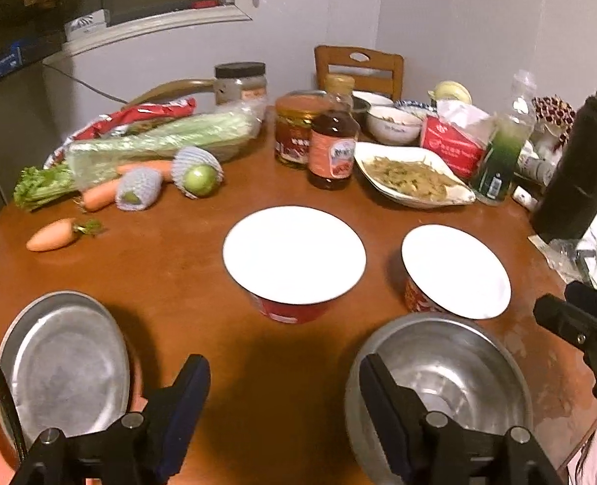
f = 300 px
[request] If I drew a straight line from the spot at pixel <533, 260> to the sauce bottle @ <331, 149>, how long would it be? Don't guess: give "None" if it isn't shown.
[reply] 32.4 cm
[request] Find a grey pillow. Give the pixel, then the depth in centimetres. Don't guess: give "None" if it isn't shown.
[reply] None
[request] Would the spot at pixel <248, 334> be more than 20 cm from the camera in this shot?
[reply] Yep
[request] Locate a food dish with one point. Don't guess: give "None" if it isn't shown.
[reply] <414, 177>
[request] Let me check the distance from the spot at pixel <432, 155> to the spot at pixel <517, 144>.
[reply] 15.1 cm
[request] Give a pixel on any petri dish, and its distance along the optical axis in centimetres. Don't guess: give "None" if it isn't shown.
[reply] None
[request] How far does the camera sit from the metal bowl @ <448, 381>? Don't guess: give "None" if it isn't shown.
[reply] 20.3 cm
